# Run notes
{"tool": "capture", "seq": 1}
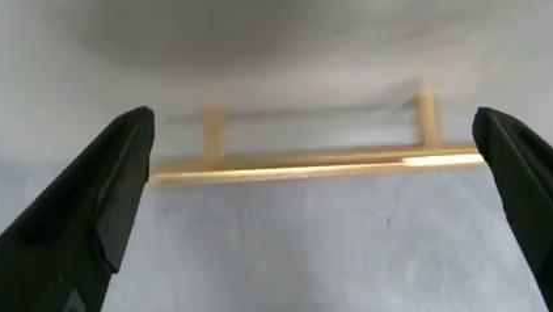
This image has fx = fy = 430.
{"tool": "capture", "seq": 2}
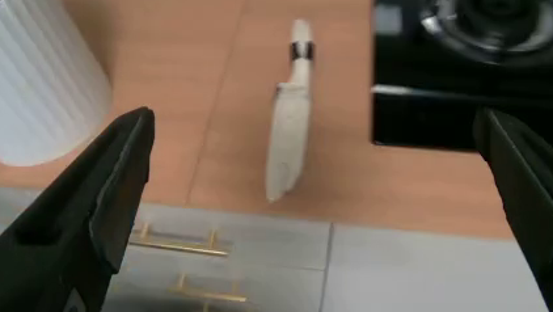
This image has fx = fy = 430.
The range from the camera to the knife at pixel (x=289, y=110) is 19 inches.
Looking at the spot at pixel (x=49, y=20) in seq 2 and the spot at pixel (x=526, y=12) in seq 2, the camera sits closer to the spot at pixel (x=49, y=20) in seq 2.
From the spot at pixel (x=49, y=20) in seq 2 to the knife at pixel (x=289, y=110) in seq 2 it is 10 inches.
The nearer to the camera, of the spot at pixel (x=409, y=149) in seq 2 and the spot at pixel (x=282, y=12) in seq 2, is the spot at pixel (x=409, y=149) in seq 2.
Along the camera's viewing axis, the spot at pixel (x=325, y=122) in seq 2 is 19 inches out.
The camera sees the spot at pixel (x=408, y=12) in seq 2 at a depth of 22 inches.
